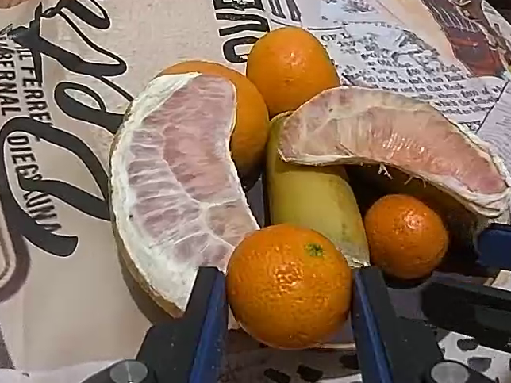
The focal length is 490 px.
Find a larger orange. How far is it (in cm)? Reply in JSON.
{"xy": [289, 282], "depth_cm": 11.1}
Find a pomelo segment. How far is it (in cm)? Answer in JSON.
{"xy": [178, 203], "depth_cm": 16.9}
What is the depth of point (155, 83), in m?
0.21
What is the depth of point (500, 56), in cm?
41.3
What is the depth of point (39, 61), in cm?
27.7
